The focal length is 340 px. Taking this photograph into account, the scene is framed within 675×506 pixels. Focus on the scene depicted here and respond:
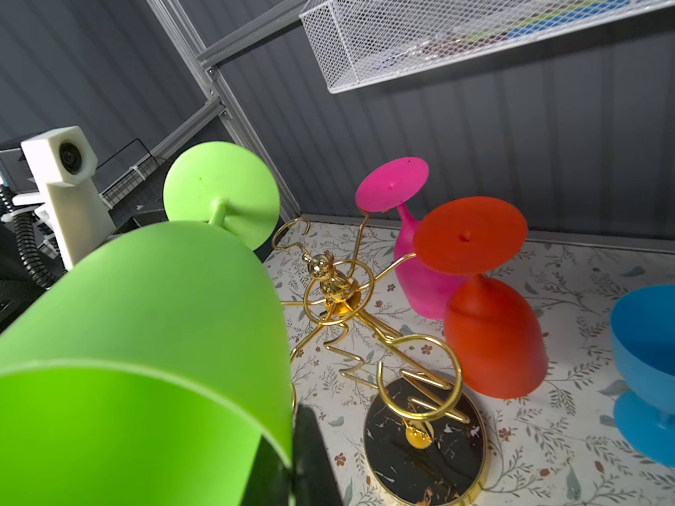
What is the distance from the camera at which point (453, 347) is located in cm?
33.8

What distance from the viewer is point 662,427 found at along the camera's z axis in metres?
0.401

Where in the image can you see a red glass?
[491, 338]

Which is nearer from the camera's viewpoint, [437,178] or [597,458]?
[597,458]

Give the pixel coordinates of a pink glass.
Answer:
(422,275)

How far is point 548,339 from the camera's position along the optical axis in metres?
0.506

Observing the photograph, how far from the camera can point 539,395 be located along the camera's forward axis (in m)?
0.467

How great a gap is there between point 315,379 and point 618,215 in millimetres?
530

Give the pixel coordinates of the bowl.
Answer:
(142, 295)

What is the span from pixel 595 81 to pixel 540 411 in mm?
383

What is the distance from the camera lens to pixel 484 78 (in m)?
0.505

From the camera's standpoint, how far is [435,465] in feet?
1.439

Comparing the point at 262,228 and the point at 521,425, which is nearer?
the point at 262,228

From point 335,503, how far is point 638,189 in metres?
0.628

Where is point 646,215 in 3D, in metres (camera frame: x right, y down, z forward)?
(0.435, -0.053, 0.544)

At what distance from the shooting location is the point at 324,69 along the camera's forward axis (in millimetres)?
468

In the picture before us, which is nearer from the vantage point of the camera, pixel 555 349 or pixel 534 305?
pixel 555 349

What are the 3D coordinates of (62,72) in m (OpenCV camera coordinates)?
(-0.524, -0.322, 0.561)

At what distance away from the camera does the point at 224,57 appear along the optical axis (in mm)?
698

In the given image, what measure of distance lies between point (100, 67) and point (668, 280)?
38.73 inches
